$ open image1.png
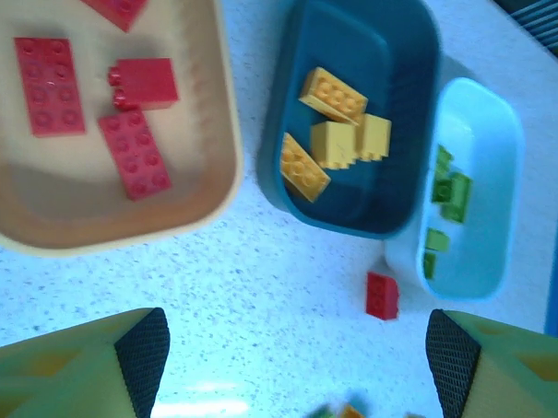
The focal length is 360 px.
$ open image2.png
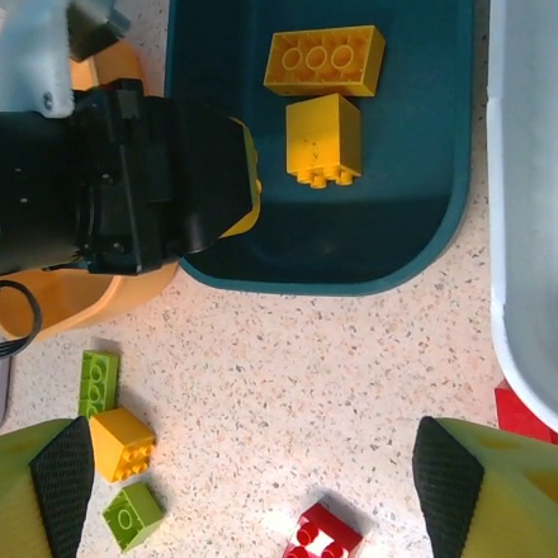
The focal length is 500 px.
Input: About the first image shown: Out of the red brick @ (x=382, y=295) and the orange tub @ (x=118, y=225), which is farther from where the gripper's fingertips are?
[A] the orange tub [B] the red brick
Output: [B] the red brick
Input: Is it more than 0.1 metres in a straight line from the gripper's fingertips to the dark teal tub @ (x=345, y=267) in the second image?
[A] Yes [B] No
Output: [A] Yes
